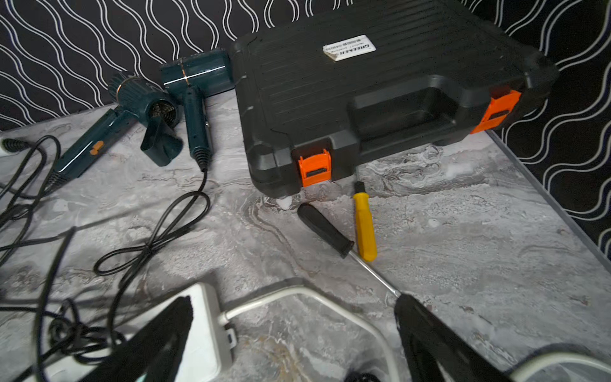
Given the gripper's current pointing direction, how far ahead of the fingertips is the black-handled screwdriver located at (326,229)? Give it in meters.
Roughly 0.134 meters
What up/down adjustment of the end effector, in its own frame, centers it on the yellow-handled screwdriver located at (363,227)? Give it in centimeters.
Down by 5.7 centimeters
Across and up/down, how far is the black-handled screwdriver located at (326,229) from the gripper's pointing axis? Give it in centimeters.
Right by 3.2 centimeters, then down by 6.0 centimeters
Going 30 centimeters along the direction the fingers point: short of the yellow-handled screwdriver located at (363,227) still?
No
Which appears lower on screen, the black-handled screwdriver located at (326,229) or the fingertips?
The fingertips
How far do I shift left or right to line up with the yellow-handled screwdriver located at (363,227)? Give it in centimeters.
Right by 7.4 centimeters
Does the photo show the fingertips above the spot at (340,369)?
Yes
